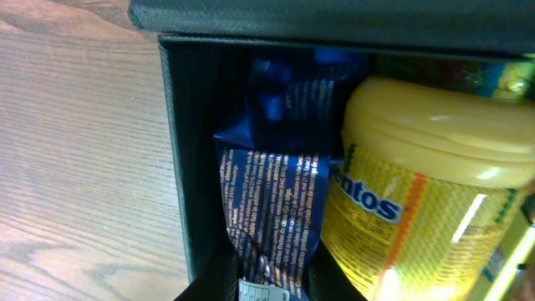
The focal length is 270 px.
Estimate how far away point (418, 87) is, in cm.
7.2
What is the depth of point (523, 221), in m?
0.09
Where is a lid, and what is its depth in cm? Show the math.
Pixel: (457, 136)
Opposite edges: (434, 176), (449, 91)
Size in the image = √((449 - 434)² + (176 - 91)²) = 86 px
Actual size ≈ 2.2 cm
Depth = focal length × actual size / size in the image = 270 × 2.2 / 86 = 6.9 cm
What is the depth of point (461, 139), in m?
0.06
